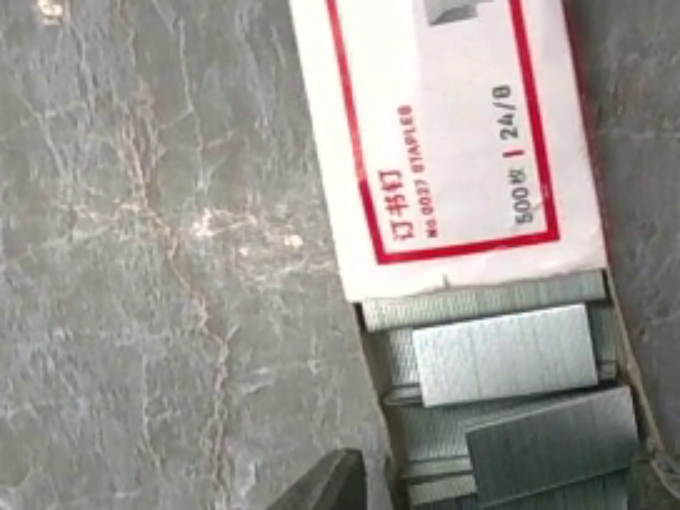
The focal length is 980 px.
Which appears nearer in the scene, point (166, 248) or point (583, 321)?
point (583, 321)

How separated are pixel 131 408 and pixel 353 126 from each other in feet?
0.224

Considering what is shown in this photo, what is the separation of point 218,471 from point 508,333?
5.8 centimetres

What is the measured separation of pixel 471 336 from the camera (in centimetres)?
14.6

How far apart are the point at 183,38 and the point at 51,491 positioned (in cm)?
8.2

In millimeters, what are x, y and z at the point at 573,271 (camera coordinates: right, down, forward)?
(32, 2, 133)

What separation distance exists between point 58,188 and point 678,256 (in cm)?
10.0

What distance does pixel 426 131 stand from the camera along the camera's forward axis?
0.433 feet

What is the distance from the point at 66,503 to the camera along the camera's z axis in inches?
7.07

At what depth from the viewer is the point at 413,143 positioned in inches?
5.24

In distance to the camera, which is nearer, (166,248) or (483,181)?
(483,181)

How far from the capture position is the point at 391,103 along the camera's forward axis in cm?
13.3

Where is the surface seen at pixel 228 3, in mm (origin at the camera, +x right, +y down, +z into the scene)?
(-16, -38, 157)

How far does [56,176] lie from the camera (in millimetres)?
170

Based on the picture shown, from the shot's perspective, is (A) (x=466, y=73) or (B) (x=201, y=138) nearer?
(A) (x=466, y=73)

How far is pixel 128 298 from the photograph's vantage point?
17.0 cm

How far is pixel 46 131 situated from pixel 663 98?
0.321ft

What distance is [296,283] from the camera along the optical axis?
0.160 metres

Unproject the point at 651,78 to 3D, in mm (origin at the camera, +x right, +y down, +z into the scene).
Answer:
(45, -26, 139)

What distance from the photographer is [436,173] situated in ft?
0.437
